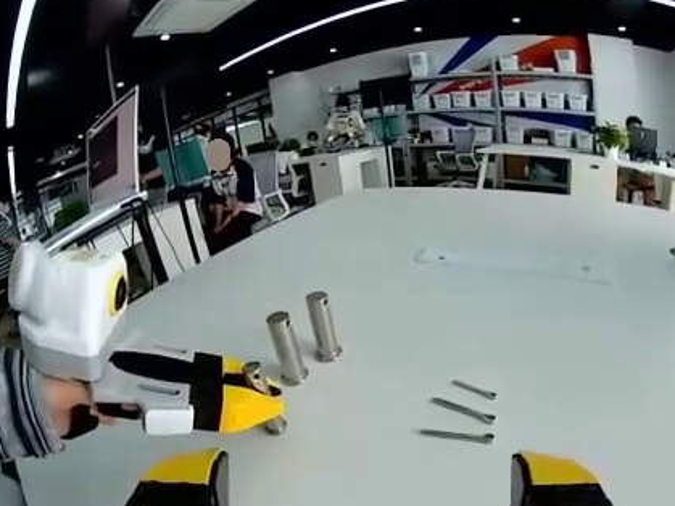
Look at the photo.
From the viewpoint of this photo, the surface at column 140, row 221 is 80 centimeters away.
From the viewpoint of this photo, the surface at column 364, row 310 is 39 centimeters away.
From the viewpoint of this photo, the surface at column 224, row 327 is 40 centimeters away.
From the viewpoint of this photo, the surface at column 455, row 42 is 472 centimeters away.
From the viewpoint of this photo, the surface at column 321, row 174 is 364 centimeters away.
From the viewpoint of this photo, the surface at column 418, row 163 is 531 centimeters away.
